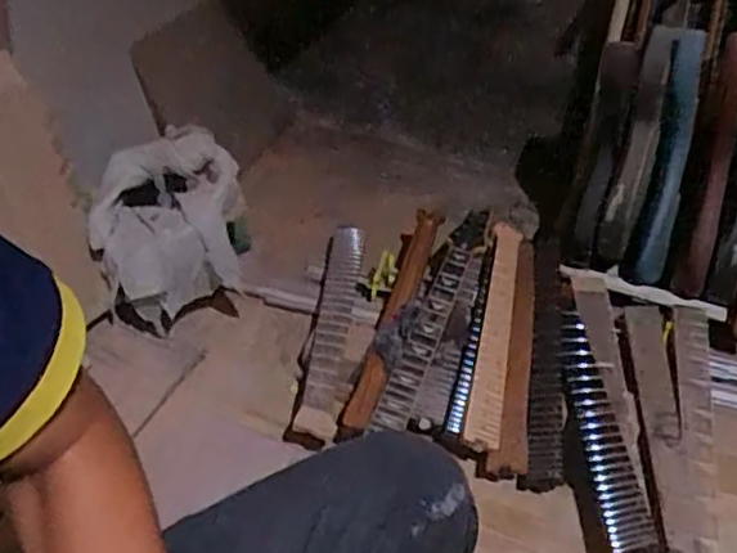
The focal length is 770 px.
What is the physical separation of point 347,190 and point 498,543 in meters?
0.880

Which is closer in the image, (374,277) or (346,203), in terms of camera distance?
(374,277)

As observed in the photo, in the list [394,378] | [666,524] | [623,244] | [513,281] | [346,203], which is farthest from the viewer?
[346,203]

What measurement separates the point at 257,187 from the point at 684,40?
0.866m

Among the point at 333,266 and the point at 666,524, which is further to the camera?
the point at 333,266

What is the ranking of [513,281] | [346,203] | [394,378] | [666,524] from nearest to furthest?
[666,524] < [394,378] < [513,281] < [346,203]

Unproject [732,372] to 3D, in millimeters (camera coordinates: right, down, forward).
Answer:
(652, 172, 1376)

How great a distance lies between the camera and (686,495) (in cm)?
111.4

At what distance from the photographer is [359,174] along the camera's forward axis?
1793 mm

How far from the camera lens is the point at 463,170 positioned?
187.9cm

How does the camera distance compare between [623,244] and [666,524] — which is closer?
[666,524]

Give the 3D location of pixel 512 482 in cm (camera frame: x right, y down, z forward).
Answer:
(22.4, 32.1, 119.4)

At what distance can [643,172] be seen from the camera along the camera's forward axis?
4.800ft

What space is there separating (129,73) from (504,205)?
0.907m

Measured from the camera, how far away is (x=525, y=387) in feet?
4.091

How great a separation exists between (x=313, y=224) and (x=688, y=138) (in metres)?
0.721

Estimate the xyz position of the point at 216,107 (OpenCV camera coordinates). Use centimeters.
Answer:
(-39.9, -44.5, 202.1)

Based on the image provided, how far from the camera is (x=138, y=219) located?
4.320ft

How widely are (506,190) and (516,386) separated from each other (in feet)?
2.337

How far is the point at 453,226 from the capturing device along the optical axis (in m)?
1.436

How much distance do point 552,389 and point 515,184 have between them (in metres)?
0.677

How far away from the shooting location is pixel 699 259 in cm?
141.5

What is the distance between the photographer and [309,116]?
1893mm
